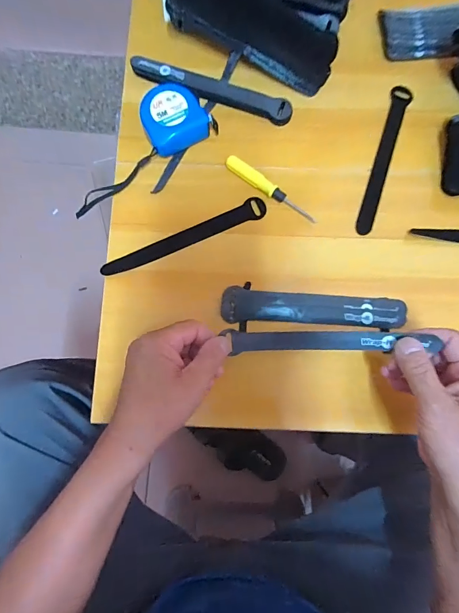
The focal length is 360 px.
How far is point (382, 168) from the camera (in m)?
0.424
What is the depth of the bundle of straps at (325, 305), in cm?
39.9
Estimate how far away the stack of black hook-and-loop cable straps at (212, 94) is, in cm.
43.1
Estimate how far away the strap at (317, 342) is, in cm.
33.7
